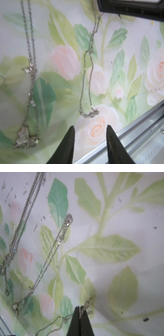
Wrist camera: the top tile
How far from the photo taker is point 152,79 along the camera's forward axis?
0.186 m

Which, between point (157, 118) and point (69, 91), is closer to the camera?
point (69, 91)

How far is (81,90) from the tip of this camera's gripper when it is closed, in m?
0.048

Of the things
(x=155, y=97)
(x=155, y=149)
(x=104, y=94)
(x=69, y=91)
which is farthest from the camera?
(x=155, y=149)

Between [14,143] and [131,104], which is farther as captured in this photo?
[131,104]

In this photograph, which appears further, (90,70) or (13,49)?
(90,70)

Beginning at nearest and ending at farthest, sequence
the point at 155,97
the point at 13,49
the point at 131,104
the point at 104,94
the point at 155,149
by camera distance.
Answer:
the point at 13,49
the point at 104,94
the point at 131,104
the point at 155,97
the point at 155,149

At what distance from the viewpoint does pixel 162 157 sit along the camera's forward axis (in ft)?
0.786

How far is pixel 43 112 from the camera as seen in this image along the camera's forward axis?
0.109 meters

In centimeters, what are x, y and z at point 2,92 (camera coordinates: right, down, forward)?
(-7.3, 0.9, 9.4)

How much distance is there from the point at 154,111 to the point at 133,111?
0.081 m

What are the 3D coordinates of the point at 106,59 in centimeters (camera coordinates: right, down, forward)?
(3.8, -3.2, 13.4)

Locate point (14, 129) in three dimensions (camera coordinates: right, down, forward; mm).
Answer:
(-66, 45, 101)

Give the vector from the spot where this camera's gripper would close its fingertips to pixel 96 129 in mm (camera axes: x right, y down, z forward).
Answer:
(12, 20, 45)

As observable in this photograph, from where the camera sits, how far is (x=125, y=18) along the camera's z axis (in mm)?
140

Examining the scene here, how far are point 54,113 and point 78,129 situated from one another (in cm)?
4.1

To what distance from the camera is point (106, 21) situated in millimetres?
127

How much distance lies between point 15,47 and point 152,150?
0.326m

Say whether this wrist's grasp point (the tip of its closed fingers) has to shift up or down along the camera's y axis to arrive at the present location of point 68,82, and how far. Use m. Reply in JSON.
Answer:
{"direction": "up", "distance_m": 0.047}

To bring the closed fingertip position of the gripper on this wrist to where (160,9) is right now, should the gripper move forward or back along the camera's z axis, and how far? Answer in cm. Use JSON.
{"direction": "back", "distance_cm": 2.9}

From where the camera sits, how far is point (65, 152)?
65mm

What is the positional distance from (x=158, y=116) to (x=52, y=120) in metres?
0.254

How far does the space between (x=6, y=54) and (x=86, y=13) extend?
0.317 ft

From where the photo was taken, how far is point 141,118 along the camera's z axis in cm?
18.7

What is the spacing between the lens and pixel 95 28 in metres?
0.122

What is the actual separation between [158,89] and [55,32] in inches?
9.52

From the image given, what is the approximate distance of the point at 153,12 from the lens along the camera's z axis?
7.2 centimetres
